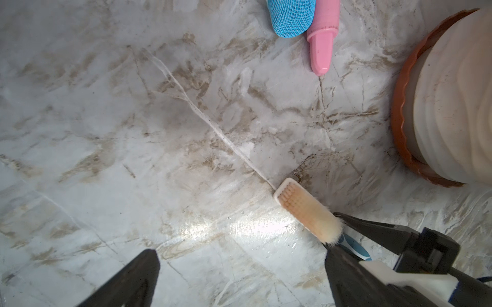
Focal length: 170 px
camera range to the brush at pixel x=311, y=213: 19.7 cm
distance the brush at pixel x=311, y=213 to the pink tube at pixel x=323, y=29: 18.7 cm
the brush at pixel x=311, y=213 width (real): 3.1 cm
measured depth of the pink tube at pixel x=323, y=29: 18.1 cm
